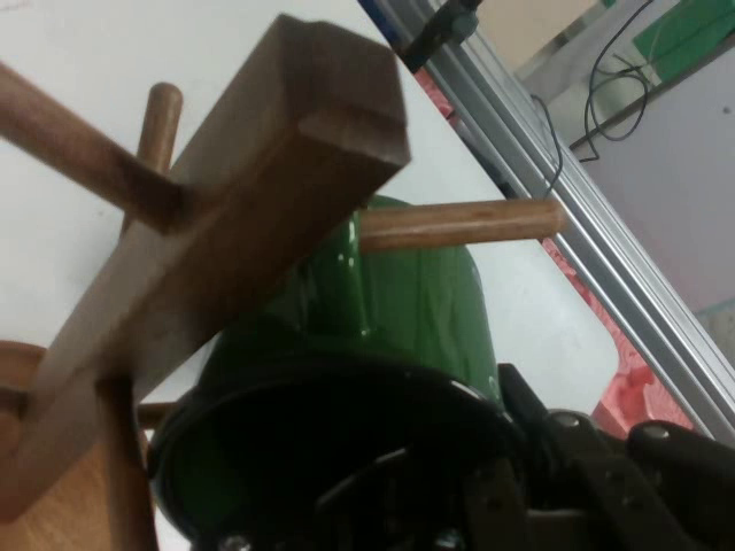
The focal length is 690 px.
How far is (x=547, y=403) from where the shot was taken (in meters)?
0.578

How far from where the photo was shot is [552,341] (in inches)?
24.17

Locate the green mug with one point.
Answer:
(403,303)

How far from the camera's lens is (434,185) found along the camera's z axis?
0.610 meters

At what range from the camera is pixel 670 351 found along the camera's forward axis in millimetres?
862

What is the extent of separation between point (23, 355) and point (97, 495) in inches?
3.21

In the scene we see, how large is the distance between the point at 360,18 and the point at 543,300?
30.9 centimetres

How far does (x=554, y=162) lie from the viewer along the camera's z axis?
82.9 cm

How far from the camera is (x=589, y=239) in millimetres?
843

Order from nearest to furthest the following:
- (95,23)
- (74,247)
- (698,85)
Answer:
(74,247) < (95,23) < (698,85)

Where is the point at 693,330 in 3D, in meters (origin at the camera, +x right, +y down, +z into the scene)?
(0.406, 0.069, 0.877)

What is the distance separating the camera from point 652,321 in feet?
2.808

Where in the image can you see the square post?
(240,241)

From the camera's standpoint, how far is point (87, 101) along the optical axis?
45.1 centimetres

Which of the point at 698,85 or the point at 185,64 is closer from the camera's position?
the point at 185,64

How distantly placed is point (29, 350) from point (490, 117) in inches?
24.28

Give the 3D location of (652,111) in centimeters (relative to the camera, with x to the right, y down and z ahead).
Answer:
(37.9, -21.7, 93.3)

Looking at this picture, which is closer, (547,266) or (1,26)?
(1,26)

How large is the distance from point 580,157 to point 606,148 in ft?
0.126
